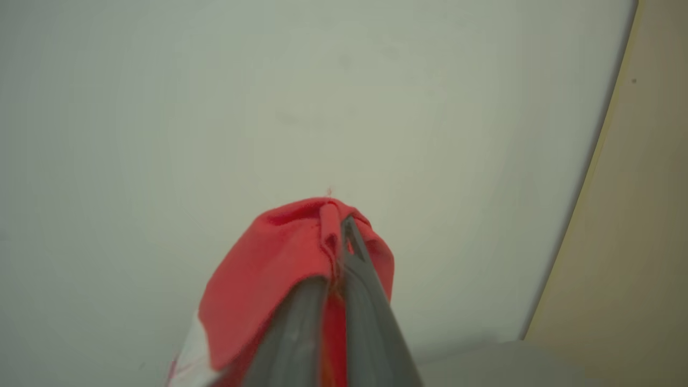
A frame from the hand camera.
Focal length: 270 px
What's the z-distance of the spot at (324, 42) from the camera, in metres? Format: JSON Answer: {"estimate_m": 0.404}
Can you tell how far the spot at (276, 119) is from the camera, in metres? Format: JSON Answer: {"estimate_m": 0.419}
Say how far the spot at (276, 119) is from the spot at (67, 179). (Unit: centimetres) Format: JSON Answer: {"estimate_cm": 31.5}
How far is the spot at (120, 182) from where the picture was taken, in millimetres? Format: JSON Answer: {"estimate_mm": 374}
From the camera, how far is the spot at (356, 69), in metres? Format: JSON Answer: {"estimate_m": 0.430}
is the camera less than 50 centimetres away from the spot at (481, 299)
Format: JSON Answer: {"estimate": false}
